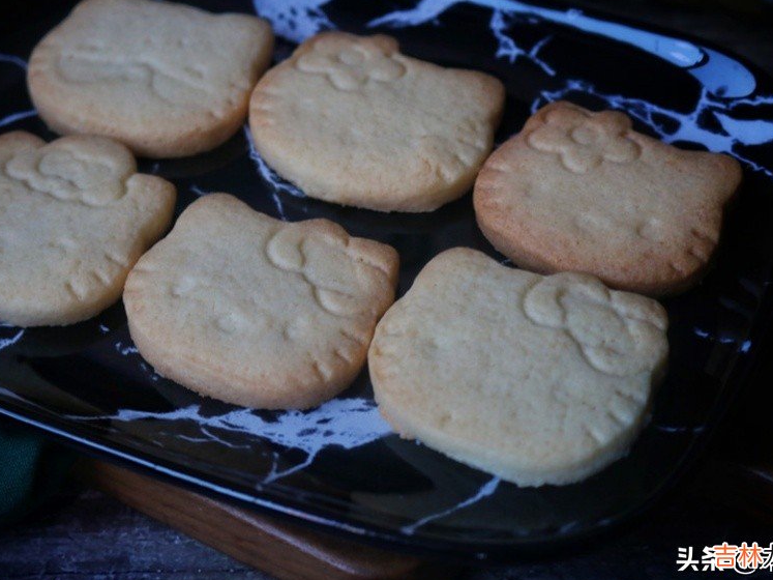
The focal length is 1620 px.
The cookie with flower imprint near 518,368 is approximately 6.0 cm in width.
Measured from the camera, the cookie with flower imprint near 518,368 is 33.7 cm away.
